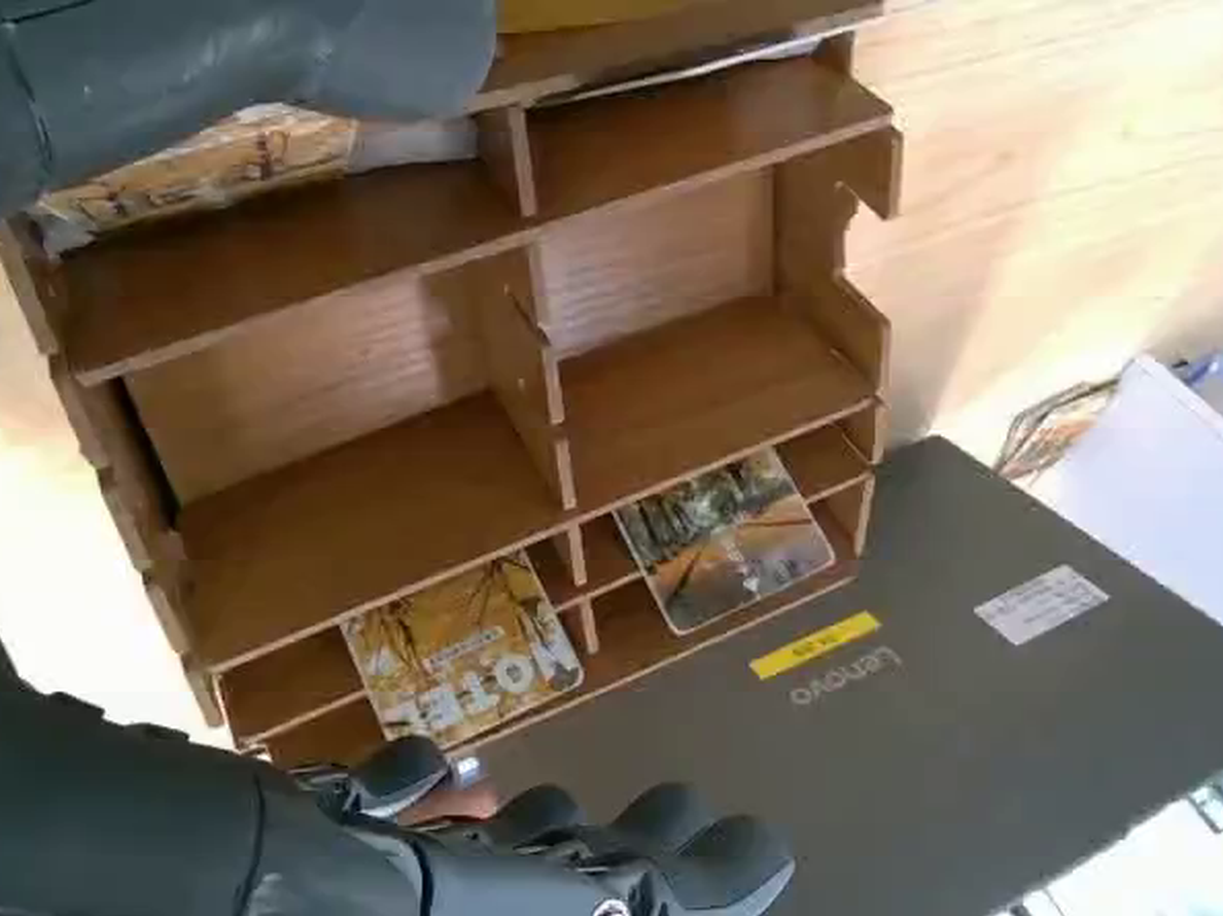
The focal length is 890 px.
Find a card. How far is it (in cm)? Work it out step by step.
Pixel: (723, 536)
Opposite edges: (648, 575), (802, 498)
Apparent size = sqrt((802 - 648)^2 + (575 - 498)^2) = 172 px
True size: about 5.1 cm
Depth = focal length * true size / apparent size = 890 * 5.1 / 172 = 26.4 cm
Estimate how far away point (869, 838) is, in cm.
35.6
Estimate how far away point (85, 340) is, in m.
0.173
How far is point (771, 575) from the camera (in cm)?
24.7
